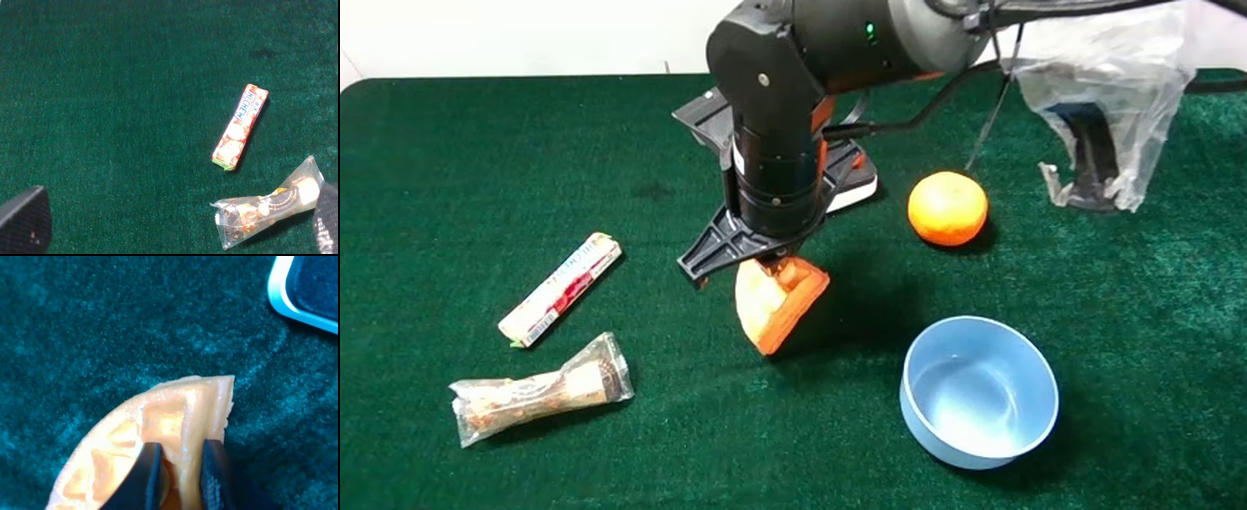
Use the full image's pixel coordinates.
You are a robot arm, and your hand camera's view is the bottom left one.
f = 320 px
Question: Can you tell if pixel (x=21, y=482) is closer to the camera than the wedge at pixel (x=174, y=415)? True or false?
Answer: false

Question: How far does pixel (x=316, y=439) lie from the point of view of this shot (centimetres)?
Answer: 18.4

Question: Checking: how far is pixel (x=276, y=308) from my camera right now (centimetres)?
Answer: 15.9

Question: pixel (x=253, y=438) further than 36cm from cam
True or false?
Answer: false

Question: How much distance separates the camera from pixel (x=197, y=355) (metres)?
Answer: 0.169

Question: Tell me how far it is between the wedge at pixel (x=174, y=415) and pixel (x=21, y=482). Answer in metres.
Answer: 0.106

